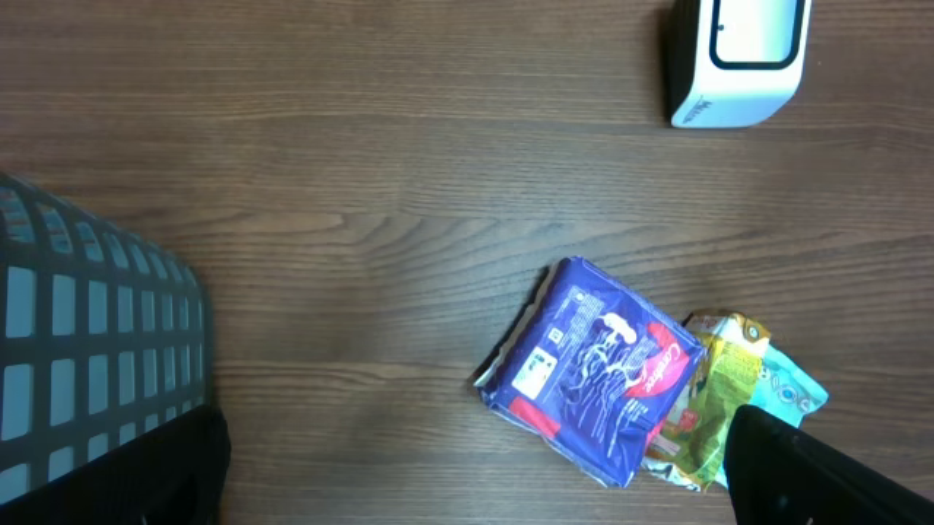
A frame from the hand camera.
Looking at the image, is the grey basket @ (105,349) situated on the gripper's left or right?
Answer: left
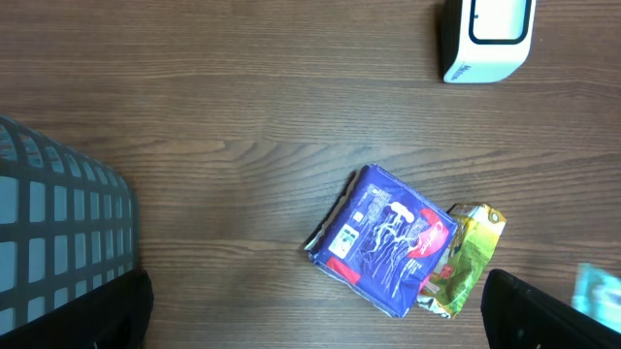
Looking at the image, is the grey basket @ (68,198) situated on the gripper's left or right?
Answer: left
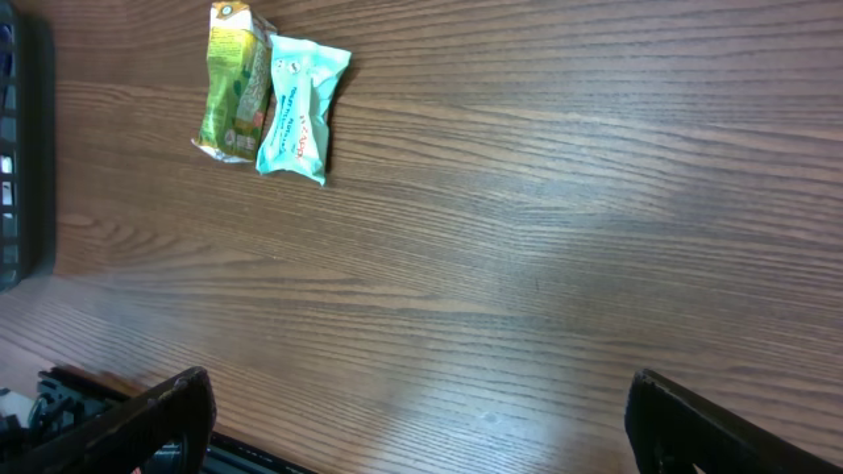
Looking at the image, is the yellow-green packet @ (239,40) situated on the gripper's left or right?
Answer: left
